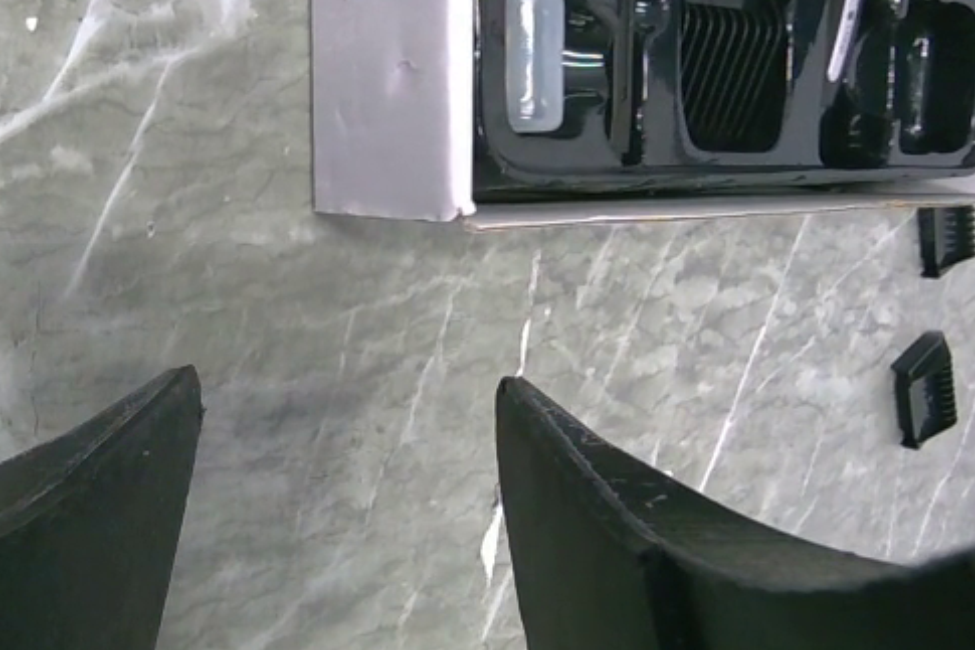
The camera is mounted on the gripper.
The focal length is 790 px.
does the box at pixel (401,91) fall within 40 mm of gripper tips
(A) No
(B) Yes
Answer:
A
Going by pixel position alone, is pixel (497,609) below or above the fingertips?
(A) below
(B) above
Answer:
A
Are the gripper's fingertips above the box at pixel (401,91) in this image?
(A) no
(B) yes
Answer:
A
